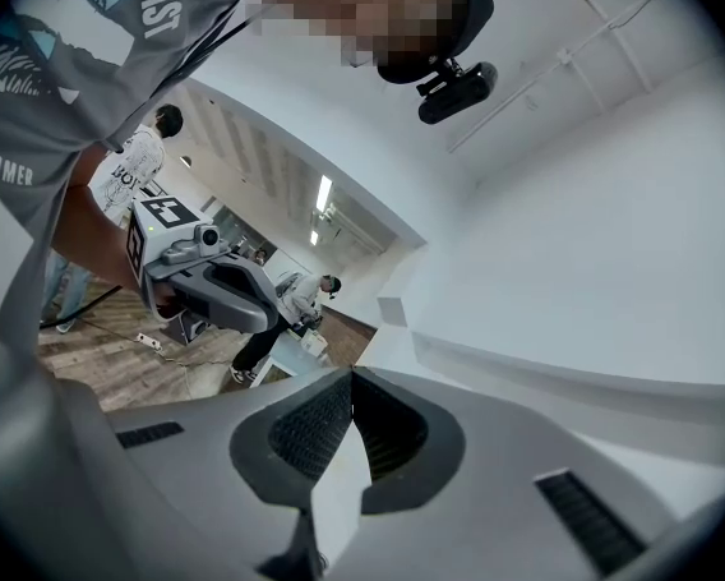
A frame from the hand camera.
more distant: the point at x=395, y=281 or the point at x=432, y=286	the point at x=395, y=281
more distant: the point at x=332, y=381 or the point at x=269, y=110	the point at x=269, y=110
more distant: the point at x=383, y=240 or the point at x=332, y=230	the point at x=332, y=230
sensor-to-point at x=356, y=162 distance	4 feet
